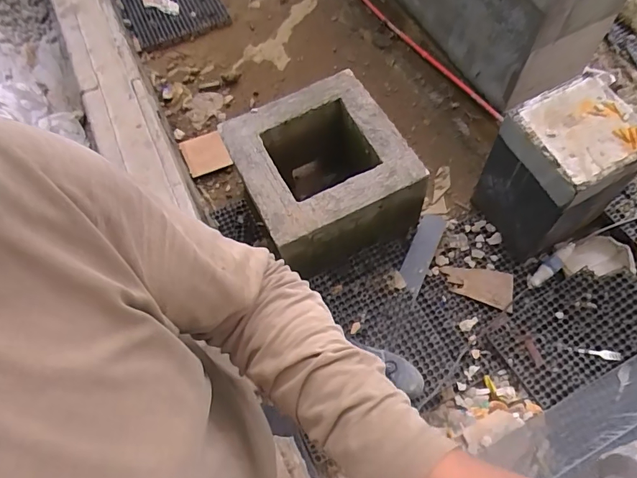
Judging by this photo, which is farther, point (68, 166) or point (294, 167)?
point (294, 167)

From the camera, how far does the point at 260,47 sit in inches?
80.92

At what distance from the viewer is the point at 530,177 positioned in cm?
123.8

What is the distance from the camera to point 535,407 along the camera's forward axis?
1231 millimetres

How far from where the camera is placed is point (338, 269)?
1.627 m

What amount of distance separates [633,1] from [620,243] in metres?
1.174

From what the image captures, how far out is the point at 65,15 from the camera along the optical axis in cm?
174.8

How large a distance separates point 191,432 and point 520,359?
129.9 cm

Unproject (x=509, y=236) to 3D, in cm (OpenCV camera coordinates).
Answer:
(66.8, -0.9, 147.9)

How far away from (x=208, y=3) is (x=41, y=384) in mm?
2354

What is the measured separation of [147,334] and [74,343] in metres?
0.044

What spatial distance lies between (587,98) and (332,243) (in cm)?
86.2

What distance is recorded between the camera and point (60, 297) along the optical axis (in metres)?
0.205

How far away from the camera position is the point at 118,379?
0.226 meters

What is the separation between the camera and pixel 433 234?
1552 mm

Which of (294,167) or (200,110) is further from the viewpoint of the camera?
(200,110)

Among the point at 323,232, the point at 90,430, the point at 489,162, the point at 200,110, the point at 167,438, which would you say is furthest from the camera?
the point at 200,110

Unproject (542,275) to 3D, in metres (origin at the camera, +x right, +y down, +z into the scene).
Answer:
(0.745, 0.121, 1.407)

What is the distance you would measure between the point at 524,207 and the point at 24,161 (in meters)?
1.402

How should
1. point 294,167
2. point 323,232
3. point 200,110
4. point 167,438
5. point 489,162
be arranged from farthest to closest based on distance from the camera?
point 200,110
point 294,167
point 489,162
point 323,232
point 167,438

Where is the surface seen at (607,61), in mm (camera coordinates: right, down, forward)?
(1217, -747, 1733)

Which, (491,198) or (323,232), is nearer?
(323,232)

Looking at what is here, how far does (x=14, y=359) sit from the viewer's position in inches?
7.33
